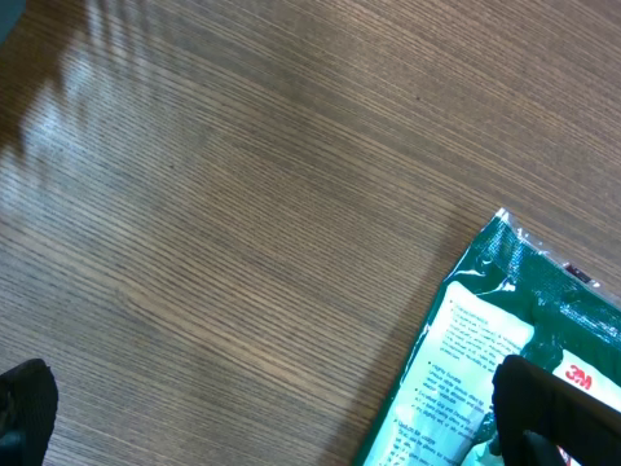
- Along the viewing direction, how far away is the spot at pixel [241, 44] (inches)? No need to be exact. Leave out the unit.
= 9
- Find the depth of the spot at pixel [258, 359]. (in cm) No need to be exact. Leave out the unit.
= 21
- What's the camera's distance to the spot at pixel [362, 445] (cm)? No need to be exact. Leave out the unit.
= 22
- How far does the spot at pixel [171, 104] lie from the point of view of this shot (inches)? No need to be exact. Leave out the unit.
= 8
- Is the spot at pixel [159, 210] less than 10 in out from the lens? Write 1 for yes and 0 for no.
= 1
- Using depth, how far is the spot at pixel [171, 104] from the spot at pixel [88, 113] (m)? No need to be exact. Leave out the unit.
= 0.04
